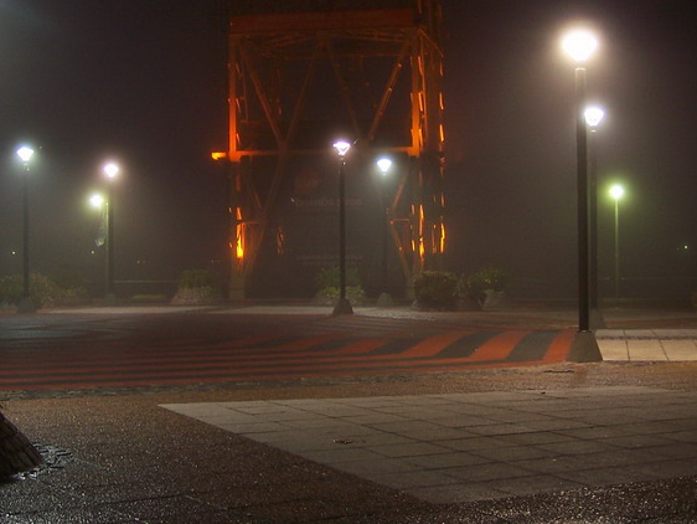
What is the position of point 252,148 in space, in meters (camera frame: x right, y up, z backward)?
(-4.71, 5.59, -54.07)

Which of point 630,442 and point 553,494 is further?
point 630,442

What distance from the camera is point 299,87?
56649 millimetres

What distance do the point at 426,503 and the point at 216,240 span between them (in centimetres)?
5926

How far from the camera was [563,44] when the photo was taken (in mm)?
18105

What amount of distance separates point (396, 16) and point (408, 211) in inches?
385

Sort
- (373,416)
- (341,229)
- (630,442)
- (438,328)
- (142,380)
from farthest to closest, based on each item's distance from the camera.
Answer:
(341,229)
(438,328)
(142,380)
(373,416)
(630,442)

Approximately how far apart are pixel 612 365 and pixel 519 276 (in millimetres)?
47653

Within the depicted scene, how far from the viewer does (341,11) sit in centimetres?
5064

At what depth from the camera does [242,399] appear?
13.5 m

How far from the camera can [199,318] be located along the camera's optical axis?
1378 inches

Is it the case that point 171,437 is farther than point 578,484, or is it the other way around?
point 171,437

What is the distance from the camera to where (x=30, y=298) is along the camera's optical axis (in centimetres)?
4122

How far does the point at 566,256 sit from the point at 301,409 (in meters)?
55.6

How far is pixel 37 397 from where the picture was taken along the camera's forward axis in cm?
1450

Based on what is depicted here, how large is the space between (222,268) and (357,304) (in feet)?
47.3

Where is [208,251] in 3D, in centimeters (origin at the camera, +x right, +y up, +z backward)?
(-844, 65, -6698)

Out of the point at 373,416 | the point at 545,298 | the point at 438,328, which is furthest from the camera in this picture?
the point at 545,298

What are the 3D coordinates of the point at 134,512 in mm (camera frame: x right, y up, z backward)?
(-1387, -1624, -7247)

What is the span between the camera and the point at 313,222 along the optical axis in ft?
184

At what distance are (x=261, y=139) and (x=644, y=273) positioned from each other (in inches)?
1118

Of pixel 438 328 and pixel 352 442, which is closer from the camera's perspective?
pixel 352 442

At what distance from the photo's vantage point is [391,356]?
2092 cm
